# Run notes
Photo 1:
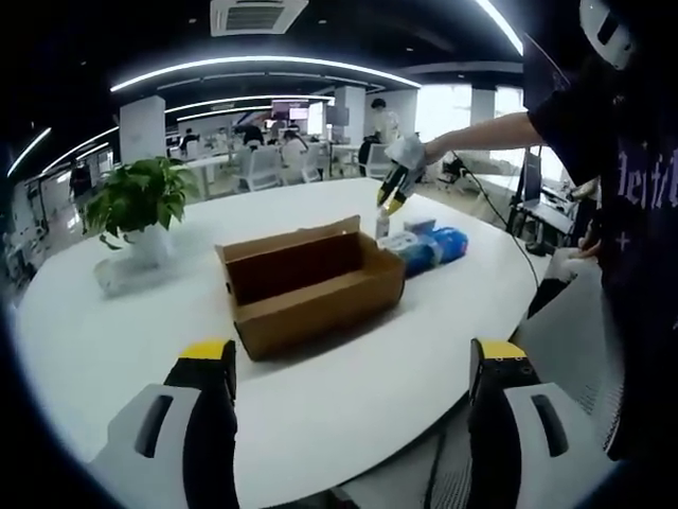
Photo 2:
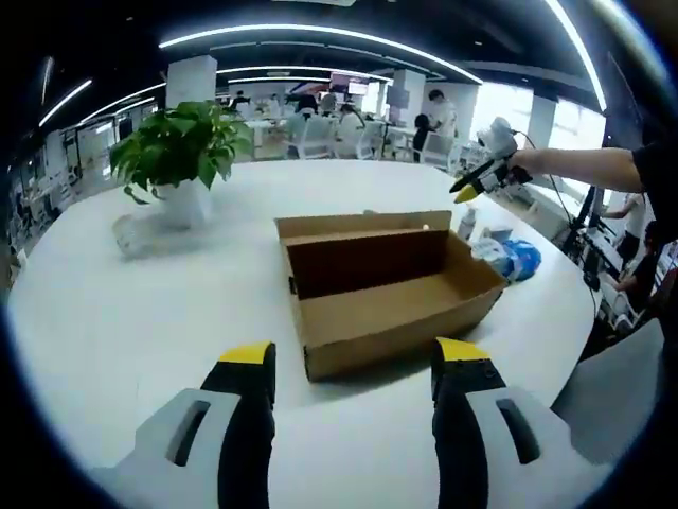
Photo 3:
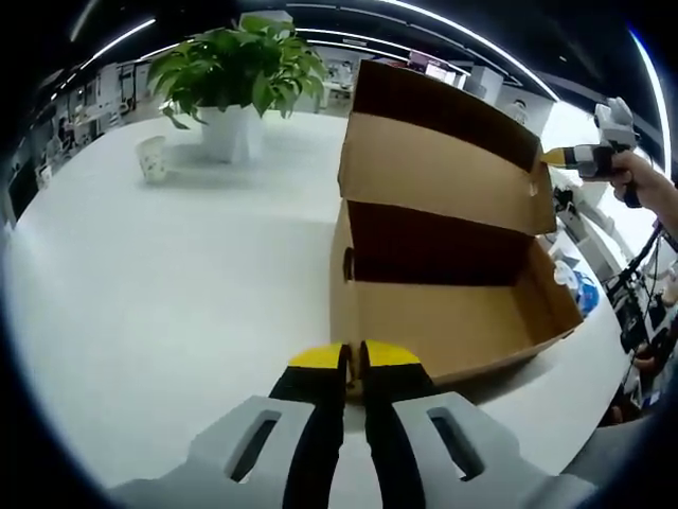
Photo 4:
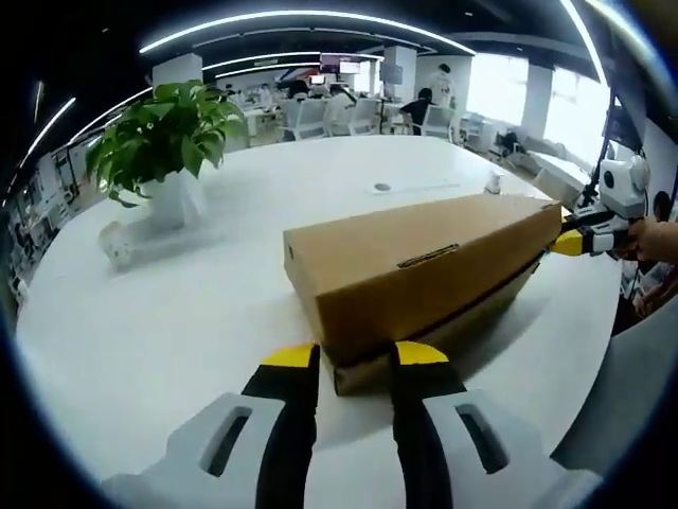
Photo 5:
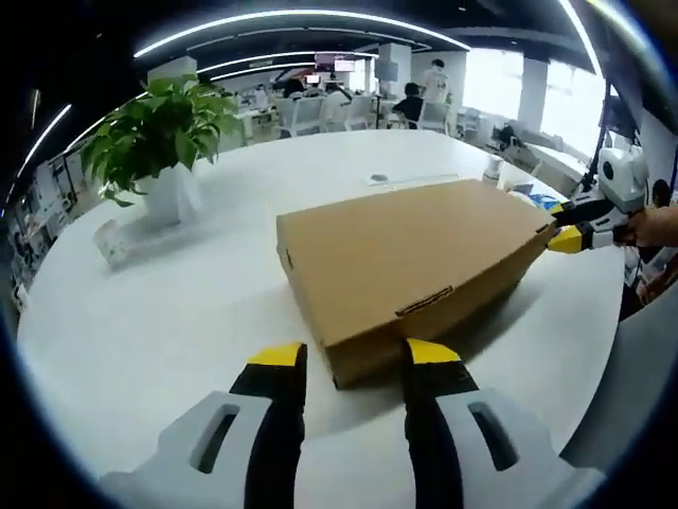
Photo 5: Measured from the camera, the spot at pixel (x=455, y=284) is 12.6 cm away.
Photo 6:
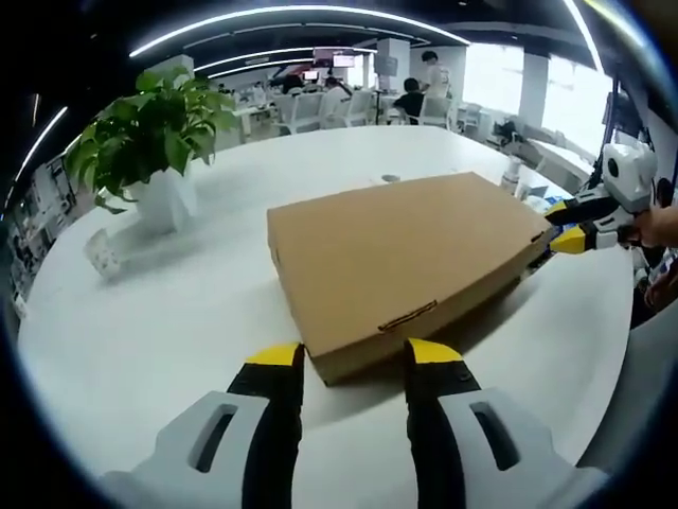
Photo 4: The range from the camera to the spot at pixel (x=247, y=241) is 35.8 cm.
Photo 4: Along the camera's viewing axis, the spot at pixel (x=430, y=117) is 253.7 cm out.
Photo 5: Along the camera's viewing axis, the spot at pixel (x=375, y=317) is 11.3 cm out.
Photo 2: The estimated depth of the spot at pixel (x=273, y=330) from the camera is 27.8 cm.
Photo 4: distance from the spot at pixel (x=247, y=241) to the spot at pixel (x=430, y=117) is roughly 307.5 cm
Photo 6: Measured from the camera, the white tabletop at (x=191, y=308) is 22.2 cm away.
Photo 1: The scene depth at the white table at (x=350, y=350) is 32.2 cm.
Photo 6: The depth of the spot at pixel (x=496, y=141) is 353.8 cm.
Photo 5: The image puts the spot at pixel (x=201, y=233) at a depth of 35.1 cm.
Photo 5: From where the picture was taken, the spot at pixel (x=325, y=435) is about 13.7 cm away.
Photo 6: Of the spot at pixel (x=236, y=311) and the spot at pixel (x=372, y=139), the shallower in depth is the spot at pixel (x=236, y=311).
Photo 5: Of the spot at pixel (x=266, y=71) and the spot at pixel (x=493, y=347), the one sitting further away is the spot at pixel (x=266, y=71).
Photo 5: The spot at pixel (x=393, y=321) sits 11.1 cm from the camera.
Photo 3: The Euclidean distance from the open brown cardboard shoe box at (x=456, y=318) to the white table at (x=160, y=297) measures 33.1 cm.
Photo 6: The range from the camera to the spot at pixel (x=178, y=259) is 28.7 cm.
